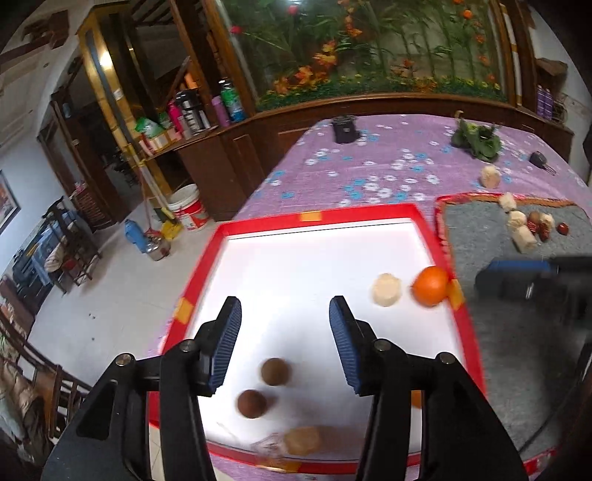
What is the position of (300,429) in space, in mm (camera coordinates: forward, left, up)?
(124, -12, -136)

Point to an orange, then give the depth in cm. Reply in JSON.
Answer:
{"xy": [431, 286], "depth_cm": 15.7}

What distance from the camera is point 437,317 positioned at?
0.159m

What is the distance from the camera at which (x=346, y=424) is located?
0.120 metres

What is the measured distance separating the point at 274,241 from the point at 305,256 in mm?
54

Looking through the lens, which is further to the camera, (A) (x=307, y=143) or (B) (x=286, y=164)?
(A) (x=307, y=143)

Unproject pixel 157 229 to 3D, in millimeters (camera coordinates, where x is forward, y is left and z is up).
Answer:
(2183, 1356, 133)

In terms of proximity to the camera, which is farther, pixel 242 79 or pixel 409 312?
pixel 242 79

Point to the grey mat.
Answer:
(499,351)

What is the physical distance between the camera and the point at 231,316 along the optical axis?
9.8 cm

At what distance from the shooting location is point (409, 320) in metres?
0.167

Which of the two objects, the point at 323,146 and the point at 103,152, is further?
the point at 103,152

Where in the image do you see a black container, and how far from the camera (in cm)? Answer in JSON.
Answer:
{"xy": [343, 127], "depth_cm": 48.9}

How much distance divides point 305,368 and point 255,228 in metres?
0.195

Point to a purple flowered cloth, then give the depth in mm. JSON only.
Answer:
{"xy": [333, 173], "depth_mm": 411}

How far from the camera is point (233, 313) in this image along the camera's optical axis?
4.03 inches

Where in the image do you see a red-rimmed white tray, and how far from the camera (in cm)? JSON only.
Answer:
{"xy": [355, 212], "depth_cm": 27.1}

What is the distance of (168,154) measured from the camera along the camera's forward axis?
1.856 meters

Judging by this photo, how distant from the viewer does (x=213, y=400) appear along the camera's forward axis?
15.6cm

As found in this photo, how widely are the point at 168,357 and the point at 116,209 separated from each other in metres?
3.976

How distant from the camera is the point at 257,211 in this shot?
0.370 m

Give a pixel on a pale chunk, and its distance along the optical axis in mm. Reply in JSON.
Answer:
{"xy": [387, 290], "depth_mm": 183}

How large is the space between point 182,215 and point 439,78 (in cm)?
219.8
